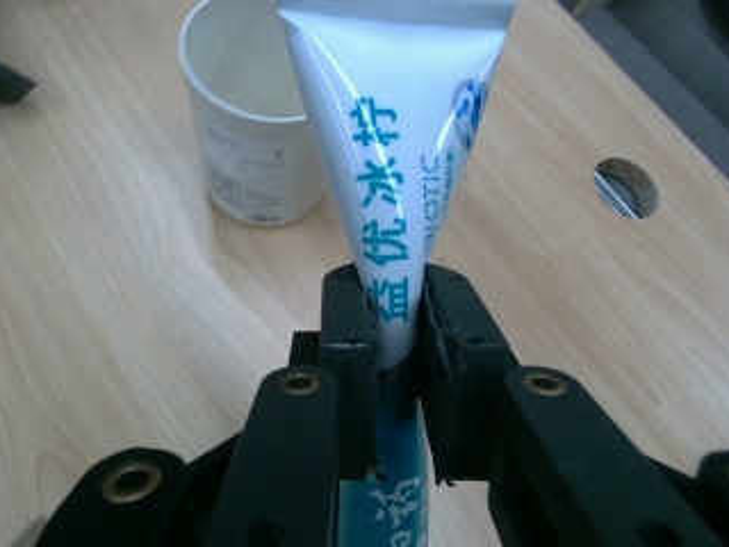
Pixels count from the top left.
* **line length the table at x=37, y=299 to point x=37, y=219 (centimetres):** 4
* **camera-to-point x=686, y=436 distance (centimetres):** 29
* **the table at x=37, y=299 distance from viewpoint (centimetres):** 24
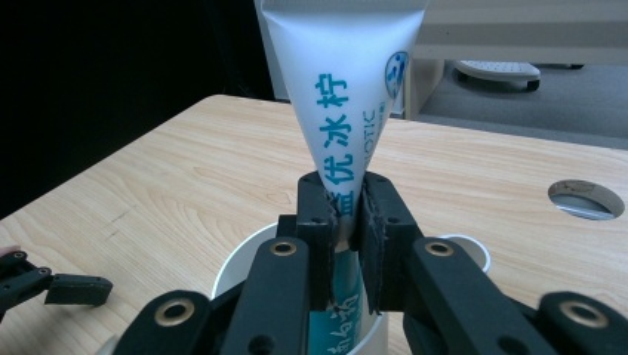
* **line length point x=375, y=42 to point x=427, y=19 (centimetres):** 133
* **camera-to-point x=557, y=93 distance (centimetres):** 151
* **the tube at x=341, y=95 distance from viewpoint (centimetres):** 8
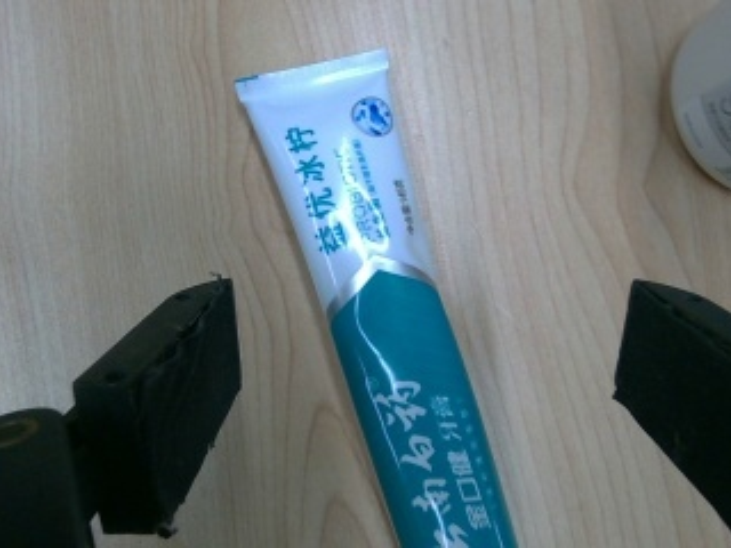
* **line length the toothpaste tube at x=382, y=309 to point x=252, y=313 (centimetres):** 4
* **camera-to-toothpaste tube at x=382, y=309 distance (centimetres):** 13
* **point x=544, y=245 distance from viewpoint (centimetres):** 16
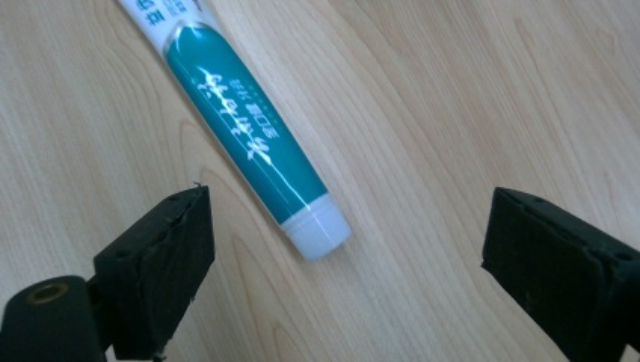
* **line length the cap at x=320, y=231 to point x=455, y=245 (centimetres):** 9
* **camera-to-point x=572, y=198 distance (centimetres):** 20
* **the cap at x=320, y=231 distance from viewpoint (centimetres):** 15
